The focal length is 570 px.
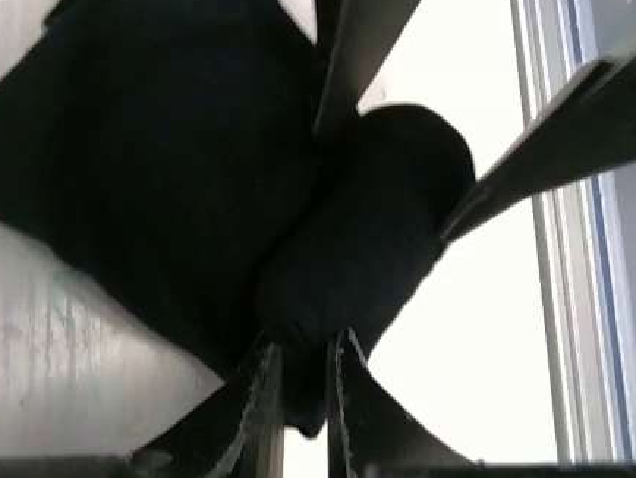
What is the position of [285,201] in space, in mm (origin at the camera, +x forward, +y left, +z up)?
(156, 9, 10)

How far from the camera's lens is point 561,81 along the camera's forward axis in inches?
12.90

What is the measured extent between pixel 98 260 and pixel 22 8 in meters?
0.064

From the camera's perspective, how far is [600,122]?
108 millimetres

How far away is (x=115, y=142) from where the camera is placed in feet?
0.465

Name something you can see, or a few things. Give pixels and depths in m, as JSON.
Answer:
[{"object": "black underwear", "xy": [144, 163], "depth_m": 0.144}]

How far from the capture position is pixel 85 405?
0.444 ft

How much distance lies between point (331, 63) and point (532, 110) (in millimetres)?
200

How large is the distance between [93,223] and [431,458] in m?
0.100

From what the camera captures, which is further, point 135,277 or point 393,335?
point 393,335

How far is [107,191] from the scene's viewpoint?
0.459 ft

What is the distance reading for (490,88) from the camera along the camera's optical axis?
0.916ft

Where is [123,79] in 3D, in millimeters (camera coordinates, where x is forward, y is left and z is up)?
(145, 49, 40)

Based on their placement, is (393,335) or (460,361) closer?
(393,335)

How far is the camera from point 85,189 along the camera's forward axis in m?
0.138

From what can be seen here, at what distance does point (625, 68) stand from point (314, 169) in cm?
8.6

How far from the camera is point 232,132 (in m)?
0.154

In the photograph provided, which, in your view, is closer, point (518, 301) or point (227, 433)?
point (227, 433)
